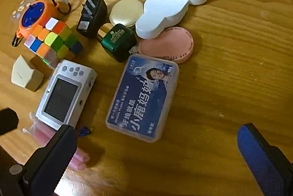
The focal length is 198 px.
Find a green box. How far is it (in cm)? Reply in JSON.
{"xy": [119, 40], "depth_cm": 26.6}
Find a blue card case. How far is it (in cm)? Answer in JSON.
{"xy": [143, 96], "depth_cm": 24.0}
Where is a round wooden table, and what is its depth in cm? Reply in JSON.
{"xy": [234, 98], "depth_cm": 25.6}
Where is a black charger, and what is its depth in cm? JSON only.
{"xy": [91, 16], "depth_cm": 29.0}
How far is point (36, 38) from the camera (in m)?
0.257
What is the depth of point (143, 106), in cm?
23.6
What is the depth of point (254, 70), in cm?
26.6
